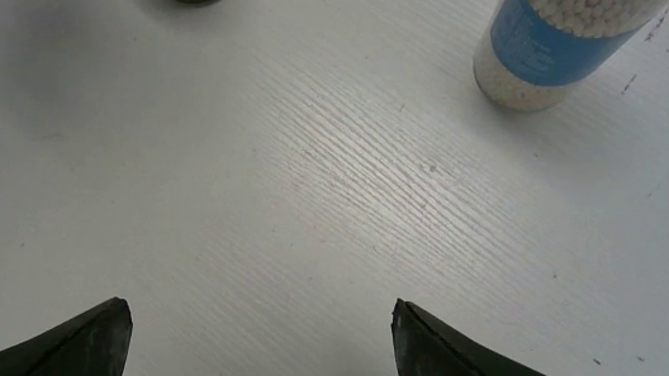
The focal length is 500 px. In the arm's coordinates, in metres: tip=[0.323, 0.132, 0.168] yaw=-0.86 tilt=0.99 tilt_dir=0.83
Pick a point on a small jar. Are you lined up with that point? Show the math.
Small jar: at (575, 1)
Where the gripper would land if lowered straight down: (316, 307)
Offset right in the image ≈ 0.109 m
Offset up in the image ≈ 0.112 m
Image right, in the arm's axes = (cos(yaw), sin(yaw)) = (cos(-0.86), sin(-0.86)) = (0.652, -0.758)
Image up, in the arm's axes = (-sin(yaw), cos(yaw)) = (0.758, 0.652)
Move = offset right × image right + offset up × image up = 0.109 × (0.652, -0.758) + 0.112 × (0.758, 0.652) = (0.156, -0.010) m
New position = tip + move = (0.323, 0.132) + (0.156, -0.010) = (0.479, 0.122) m
Distance to move = √(0.156² + (-0.010)²) = 0.156 m
Lined up (within 0.02 m)? 0.156 ≥ 0.02, so no
